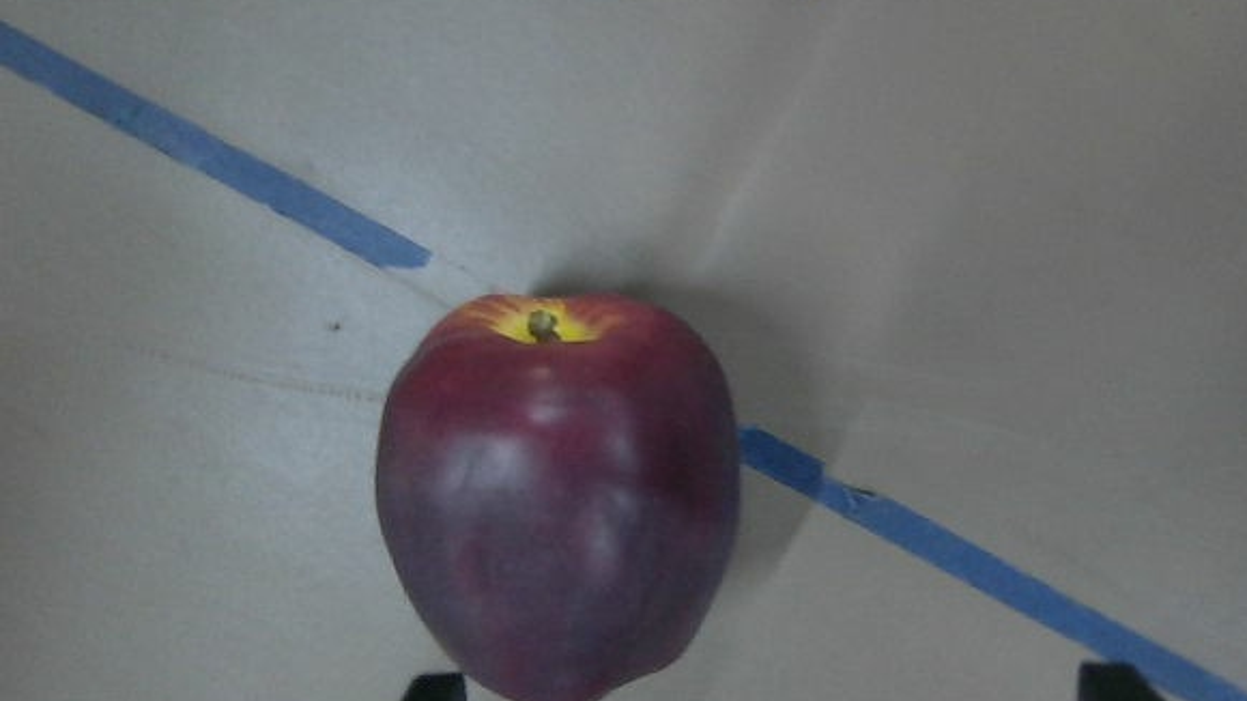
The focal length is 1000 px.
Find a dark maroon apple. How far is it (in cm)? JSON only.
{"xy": [562, 474], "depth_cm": 18.8}
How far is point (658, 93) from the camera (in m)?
0.232
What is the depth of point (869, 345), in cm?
23.9
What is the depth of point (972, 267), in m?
0.233
